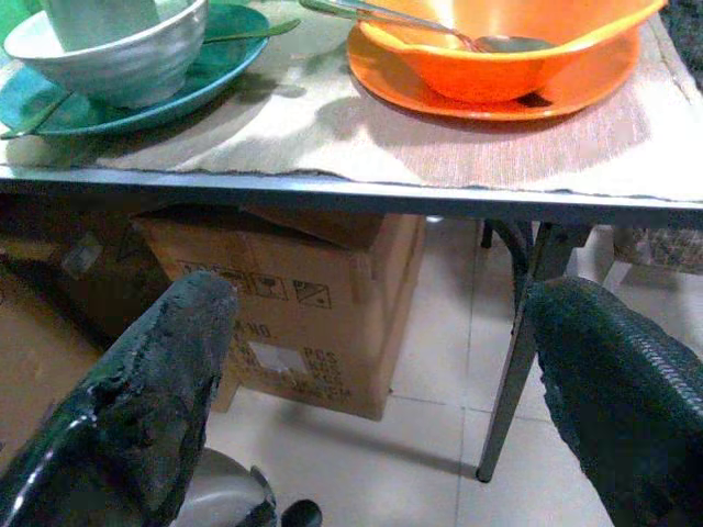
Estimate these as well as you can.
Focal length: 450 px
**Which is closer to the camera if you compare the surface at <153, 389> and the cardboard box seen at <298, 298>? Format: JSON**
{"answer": "surface at <153, 389>"}

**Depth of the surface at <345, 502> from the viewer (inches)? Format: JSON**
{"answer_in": 31.0}

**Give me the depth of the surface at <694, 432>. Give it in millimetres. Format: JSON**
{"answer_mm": 56}

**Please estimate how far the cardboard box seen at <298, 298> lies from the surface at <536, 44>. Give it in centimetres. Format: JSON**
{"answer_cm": 41.7}

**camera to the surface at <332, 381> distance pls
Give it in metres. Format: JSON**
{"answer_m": 0.794}

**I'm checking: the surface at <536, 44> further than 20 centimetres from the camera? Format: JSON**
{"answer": true}

